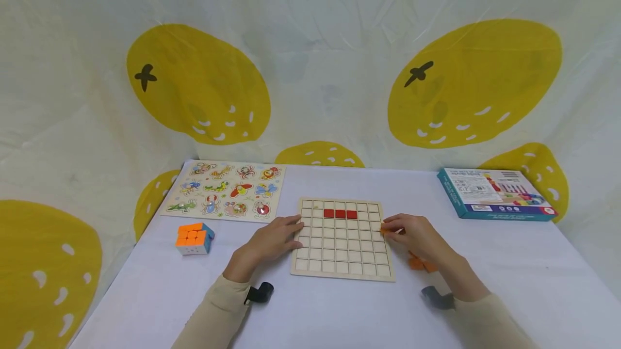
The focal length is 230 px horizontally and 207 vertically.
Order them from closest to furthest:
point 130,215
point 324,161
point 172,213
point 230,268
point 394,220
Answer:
point 230,268
point 394,220
point 130,215
point 172,213
point 324,161

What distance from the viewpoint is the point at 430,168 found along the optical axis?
688 millimetres

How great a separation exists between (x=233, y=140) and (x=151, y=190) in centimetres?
25.8

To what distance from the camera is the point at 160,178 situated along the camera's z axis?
2.057ft

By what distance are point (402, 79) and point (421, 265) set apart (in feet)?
1.454

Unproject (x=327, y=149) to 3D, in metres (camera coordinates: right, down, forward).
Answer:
(0.065, -0.078, 0.658)

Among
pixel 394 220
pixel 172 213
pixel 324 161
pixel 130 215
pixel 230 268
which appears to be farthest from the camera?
pixel 324 161

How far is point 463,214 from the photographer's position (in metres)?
0.574

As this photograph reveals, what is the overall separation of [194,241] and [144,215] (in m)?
0.200

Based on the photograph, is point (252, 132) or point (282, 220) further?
point (252, 132)

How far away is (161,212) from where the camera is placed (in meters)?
0.596

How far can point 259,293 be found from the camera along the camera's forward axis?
1.438 feet

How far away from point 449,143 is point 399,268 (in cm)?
39.1

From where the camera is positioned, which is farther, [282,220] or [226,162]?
[226,162]

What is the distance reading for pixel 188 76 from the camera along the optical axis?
0.514 metres

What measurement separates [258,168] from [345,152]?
0.272 metres

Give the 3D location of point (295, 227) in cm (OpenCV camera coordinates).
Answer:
(-2.2, 13.7, 52.7)

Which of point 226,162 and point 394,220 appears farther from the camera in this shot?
point 226,162

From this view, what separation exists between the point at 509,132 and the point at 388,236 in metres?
0.429

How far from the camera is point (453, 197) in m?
0.607

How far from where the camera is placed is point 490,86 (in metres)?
0.490

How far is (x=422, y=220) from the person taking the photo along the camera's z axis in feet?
1.471

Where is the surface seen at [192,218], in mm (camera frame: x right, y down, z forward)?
(-289, 127, 582)
